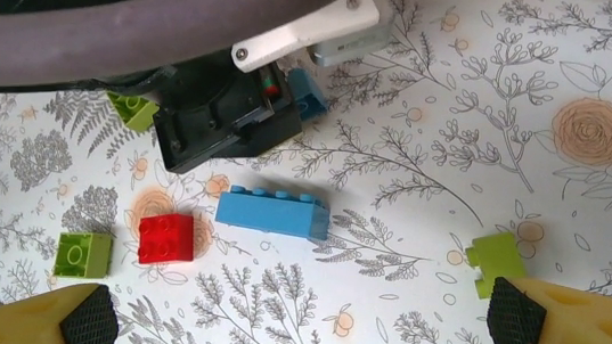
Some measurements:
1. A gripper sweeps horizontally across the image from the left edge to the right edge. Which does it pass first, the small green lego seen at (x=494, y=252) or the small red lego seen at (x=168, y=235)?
The small red lego.
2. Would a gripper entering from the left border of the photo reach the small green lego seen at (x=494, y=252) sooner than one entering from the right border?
No.
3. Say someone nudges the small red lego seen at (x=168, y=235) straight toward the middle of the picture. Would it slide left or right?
Right.
